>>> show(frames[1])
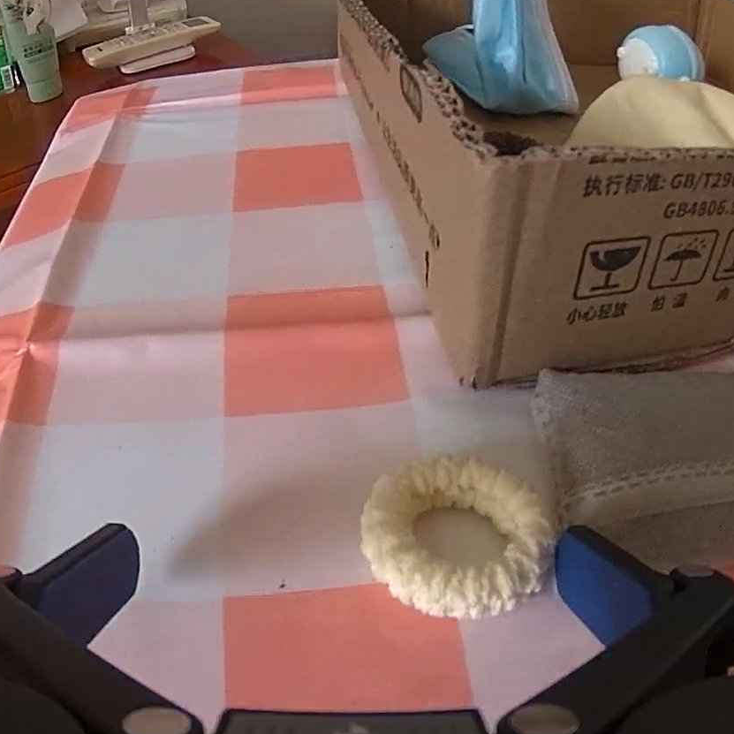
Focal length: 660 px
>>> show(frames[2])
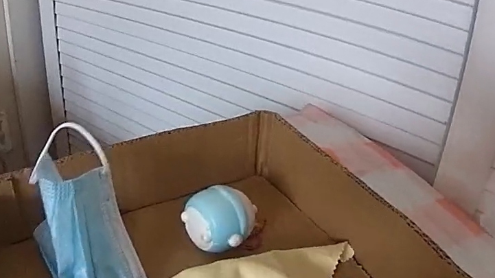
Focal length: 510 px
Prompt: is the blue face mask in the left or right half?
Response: Left.

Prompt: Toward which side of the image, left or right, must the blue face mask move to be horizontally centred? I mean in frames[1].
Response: Left.

